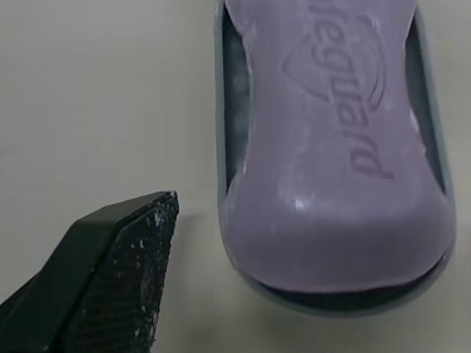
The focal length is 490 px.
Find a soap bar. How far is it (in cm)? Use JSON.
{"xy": [333, 120], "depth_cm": 9.9}
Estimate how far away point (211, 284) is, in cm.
11.0
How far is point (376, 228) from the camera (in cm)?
9.1
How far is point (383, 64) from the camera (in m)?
0.107
